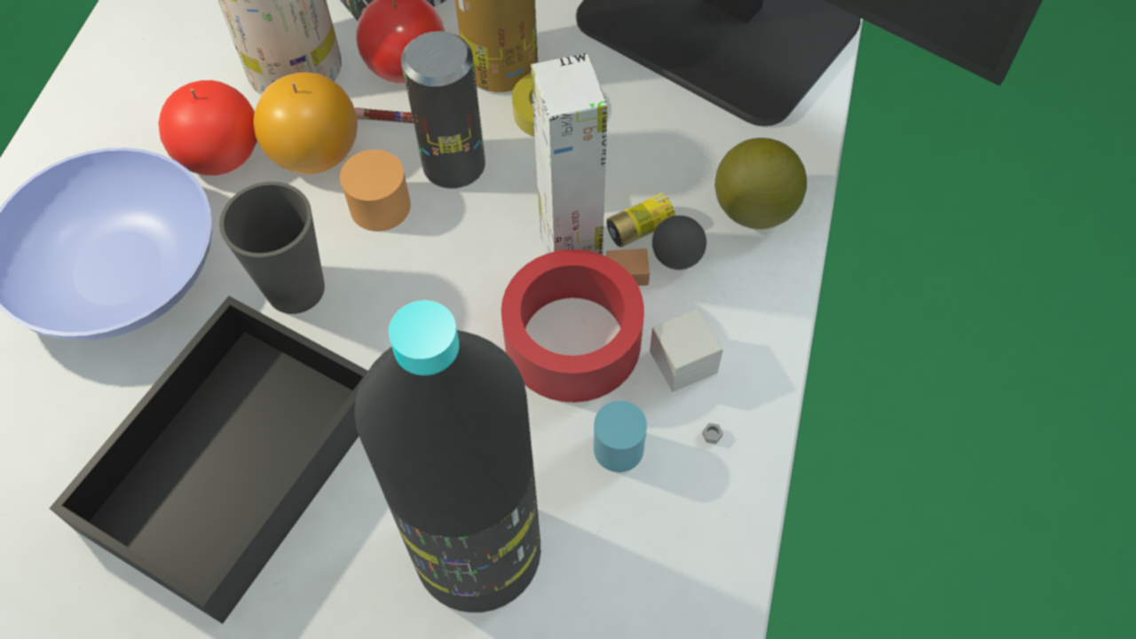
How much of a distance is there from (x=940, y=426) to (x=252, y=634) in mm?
1319

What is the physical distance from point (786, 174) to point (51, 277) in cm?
57.8

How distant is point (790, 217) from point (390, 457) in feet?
1.46

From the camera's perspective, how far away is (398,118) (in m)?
0.95

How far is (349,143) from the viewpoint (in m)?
0.90

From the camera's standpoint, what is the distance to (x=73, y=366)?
842mm

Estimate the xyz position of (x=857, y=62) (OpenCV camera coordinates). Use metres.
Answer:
(0.566, -0.501, 2.169)

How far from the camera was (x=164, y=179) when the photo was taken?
0.90 metres

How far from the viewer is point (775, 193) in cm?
84.3

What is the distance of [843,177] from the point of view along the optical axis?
2.03 metres

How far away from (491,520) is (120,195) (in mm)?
486

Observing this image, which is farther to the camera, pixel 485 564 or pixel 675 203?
pixel 675 203

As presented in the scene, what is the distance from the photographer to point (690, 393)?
0.83m

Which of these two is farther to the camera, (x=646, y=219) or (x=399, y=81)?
(x=399, y=81)

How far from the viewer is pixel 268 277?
804 mm

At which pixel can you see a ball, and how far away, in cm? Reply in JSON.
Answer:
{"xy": [761, 183], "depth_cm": 84.2}

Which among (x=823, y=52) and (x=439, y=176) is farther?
(x=823, y=52)

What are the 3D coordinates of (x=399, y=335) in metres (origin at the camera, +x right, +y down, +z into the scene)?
(-0.075, 0.007, 0.497)
